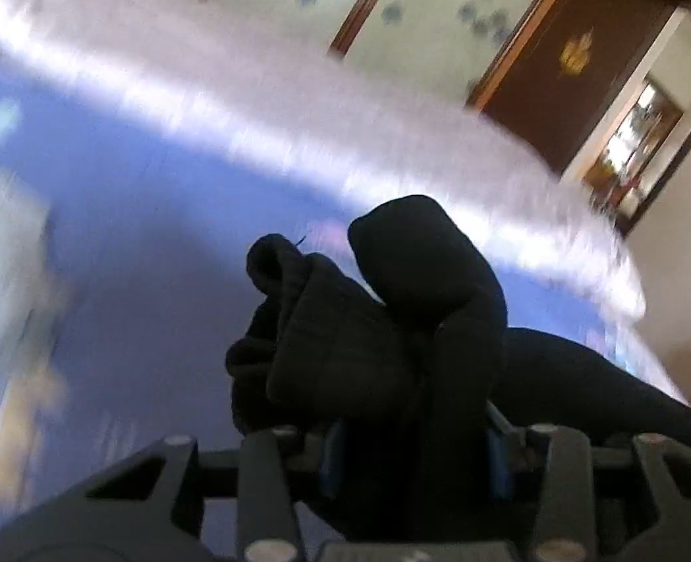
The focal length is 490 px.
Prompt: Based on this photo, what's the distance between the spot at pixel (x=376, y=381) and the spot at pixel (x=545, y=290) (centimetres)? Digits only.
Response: 93.8

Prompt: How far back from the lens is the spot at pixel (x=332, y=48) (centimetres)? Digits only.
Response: 195.8

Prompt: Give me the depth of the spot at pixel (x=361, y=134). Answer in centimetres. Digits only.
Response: 90.2

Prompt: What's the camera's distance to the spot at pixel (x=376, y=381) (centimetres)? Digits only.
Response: 12.8

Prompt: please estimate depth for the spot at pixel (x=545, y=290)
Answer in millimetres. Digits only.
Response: 971

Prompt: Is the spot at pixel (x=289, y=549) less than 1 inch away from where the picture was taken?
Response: No

